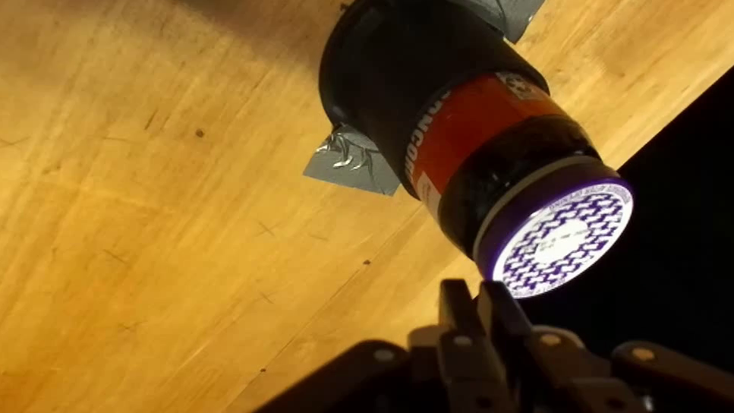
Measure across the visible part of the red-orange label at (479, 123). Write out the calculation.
Actual span ~ 6.3 cm
Endpoints: (410, 180), (530, 82)
Span in the image = sqrt((530 - 410)**2 + (180 - 82)**2) = 155 px
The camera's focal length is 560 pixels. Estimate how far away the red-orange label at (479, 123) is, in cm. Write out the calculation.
Distance from the camera = focal length * actual span / span in the image = 560 * 6.3 / 155 = 22.8 cm
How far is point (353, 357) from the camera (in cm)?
12.0
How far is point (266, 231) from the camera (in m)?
0.345
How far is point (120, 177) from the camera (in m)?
0.276
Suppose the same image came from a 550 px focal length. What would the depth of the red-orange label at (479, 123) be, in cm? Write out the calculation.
Distance from the camera = focal length * actual span / span in the image = 550 * 6.3 / 155 = 22.4 cm
